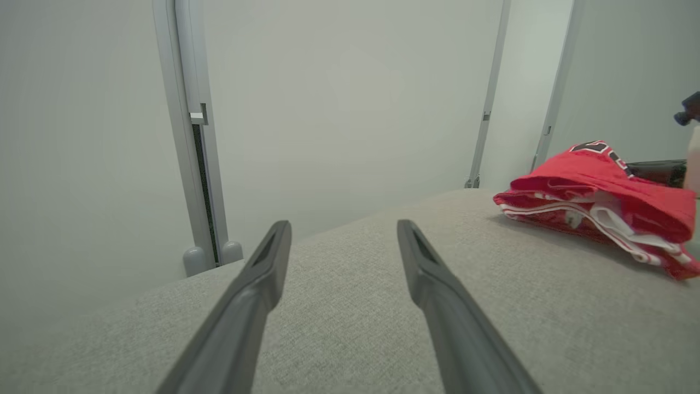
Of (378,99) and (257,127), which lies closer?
(257,127)

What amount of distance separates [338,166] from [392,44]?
33.6 cm

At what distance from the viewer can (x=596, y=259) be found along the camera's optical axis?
27.7 cm

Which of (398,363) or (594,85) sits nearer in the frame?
(398,363)

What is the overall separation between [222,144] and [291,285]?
36.9cm

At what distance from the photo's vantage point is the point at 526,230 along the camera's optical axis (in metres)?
0.344

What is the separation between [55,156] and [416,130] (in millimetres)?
797

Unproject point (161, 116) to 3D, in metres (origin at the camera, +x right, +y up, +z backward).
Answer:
(-0.309, 0.147, -0.424)

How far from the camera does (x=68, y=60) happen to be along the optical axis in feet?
1.094

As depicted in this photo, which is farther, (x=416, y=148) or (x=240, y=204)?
(x=416, y=148)

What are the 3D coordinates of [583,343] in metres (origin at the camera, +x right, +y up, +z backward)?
(0.151, -0.089, -0.167)

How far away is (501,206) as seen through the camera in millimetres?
350

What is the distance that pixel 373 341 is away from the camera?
0.165m

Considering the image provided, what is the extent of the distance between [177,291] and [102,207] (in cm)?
31.4

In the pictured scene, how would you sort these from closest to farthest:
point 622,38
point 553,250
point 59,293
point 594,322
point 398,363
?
1. point 398,363
2. point 594,322
3. point 553,250
4. point 59,293
5. point 622,38

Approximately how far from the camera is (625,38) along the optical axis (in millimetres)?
887

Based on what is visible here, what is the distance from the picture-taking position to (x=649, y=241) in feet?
0.824

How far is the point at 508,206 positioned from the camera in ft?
1.128

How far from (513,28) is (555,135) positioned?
46.6 cm

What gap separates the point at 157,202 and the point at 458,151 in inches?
37.94

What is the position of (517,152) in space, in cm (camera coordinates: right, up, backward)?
(75.1, 25.1, -120.4)

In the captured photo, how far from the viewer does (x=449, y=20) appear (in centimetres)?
77.3

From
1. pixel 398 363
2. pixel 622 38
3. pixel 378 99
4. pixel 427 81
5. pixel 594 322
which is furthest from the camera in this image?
pixel 622 38
